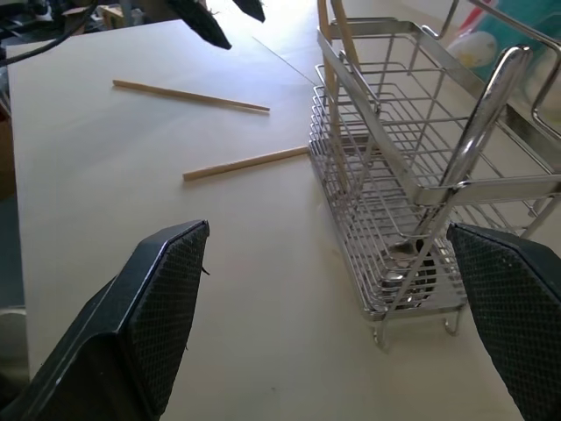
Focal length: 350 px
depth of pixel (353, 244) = 0.295 m.
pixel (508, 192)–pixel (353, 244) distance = 0.141 m.
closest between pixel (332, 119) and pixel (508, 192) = Pixel (508, 192).
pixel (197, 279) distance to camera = 0.092 m.
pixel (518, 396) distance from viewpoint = 0.070 m.
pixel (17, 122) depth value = 0.435 m.
